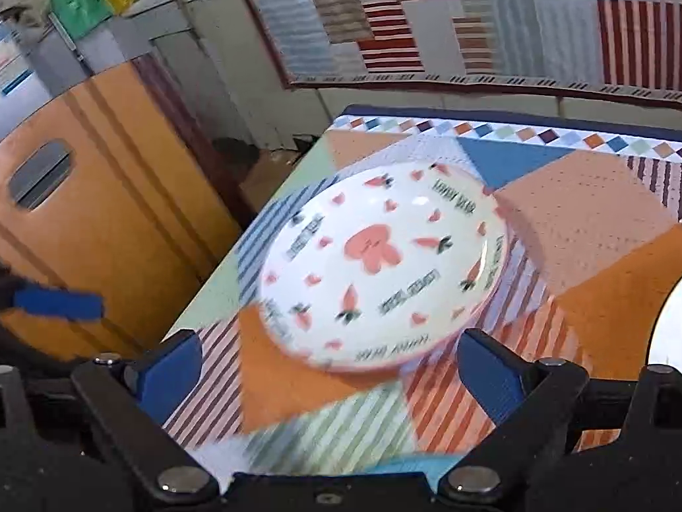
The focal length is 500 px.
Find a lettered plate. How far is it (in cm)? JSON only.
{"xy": [390, 261], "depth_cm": 39.1}
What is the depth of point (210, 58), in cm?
183.4
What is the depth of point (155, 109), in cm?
57.6
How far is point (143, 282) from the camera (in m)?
0.615
